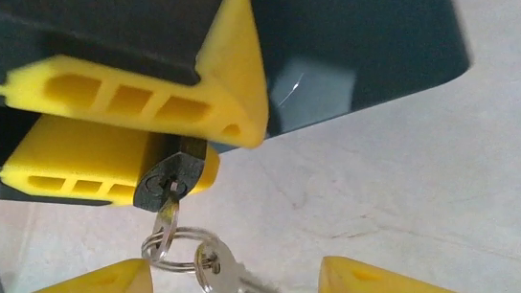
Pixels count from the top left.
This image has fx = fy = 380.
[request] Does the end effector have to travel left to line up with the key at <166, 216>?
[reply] yes
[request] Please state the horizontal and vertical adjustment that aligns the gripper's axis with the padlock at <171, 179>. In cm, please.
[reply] 1.7 centimeters to the left, then 1.8 centimeters up
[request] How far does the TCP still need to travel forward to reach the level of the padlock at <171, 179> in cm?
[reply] 1.7 centimeters
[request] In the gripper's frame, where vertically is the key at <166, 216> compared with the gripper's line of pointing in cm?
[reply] 0.6 centimeters up
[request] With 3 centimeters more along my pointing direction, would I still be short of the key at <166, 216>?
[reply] no
